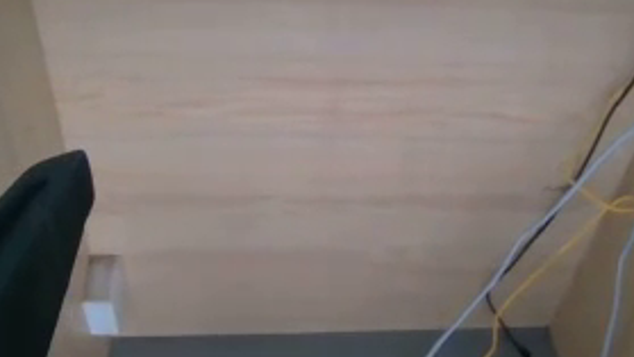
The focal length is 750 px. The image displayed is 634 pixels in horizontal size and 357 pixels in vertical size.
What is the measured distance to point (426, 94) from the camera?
827 mm

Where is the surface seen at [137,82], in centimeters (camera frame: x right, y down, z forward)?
(-18.5, -9.7, 77.5)

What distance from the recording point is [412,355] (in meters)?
1.123

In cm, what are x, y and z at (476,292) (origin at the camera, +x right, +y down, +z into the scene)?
(24.1, 17.4, 110.5)

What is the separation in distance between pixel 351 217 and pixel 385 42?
0.272 m

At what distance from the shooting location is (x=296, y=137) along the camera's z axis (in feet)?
2.808

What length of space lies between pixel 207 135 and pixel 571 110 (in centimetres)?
42.3

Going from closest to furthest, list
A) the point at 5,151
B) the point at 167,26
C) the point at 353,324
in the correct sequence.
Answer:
1. the point at 5,151
2. the point at 167,26
3. the point at 353,324

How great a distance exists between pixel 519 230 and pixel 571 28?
1.076ft

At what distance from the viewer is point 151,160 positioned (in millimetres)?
855

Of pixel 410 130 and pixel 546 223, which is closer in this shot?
pixel 410 130

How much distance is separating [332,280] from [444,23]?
43.7 cm

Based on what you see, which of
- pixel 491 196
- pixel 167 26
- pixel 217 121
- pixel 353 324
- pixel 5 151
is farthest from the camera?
pixel 353 324

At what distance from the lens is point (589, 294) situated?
103.9 centimetres

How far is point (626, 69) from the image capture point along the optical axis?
2.718ft

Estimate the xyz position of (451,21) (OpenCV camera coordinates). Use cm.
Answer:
(13.8, -15.8, 76.2)

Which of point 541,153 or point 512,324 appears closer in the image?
point 541,153

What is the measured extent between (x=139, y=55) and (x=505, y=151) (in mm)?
446

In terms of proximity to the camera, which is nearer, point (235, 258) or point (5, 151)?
point (5, 151)

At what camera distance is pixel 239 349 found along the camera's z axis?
1.119 m

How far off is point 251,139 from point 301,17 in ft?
0.557

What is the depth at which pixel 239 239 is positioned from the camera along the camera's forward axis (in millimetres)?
975

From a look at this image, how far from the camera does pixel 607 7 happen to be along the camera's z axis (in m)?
0.772
